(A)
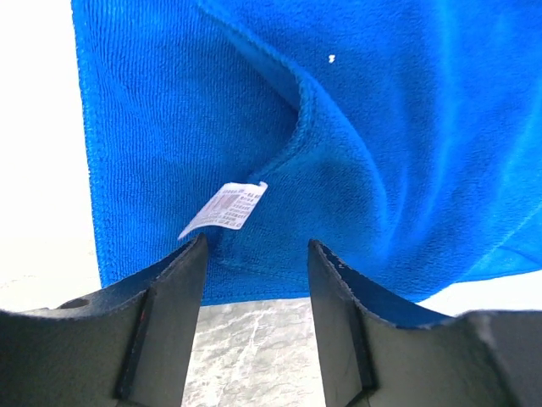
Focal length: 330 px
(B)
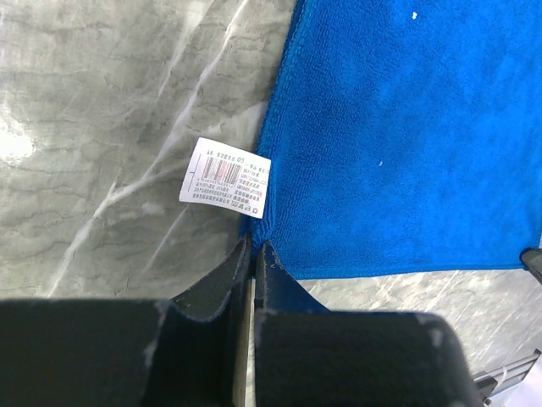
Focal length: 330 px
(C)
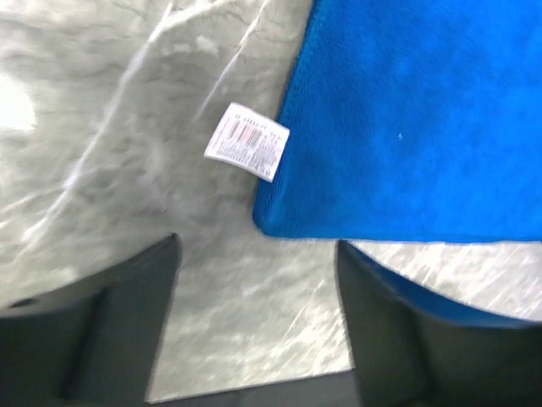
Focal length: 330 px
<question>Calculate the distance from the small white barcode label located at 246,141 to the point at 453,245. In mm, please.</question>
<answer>Around 211 millimeters</answer>
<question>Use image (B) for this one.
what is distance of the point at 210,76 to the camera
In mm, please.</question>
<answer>Around 123 millimeters</answer>
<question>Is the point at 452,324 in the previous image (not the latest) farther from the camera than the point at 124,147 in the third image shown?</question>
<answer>Yes</answer>
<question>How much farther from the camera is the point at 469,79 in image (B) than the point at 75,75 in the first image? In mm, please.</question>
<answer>72 millimeters</answer>
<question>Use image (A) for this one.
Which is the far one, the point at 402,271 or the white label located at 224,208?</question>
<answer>The point at 402,271</answer>
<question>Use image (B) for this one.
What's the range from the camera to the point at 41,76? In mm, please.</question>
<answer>Around 99 millimeters</answer>
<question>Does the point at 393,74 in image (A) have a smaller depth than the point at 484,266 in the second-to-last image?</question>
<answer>Yes</answer>
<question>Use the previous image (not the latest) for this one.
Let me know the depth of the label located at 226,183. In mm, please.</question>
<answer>Around 139 millimeters</answer>
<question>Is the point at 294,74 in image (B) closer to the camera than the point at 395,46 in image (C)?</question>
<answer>Yes</answer>
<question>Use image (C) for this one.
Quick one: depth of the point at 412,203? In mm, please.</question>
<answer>Around 217 millimeters</answer>
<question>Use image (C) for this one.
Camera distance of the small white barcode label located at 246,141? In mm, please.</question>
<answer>Around 154 millimeters</answer>
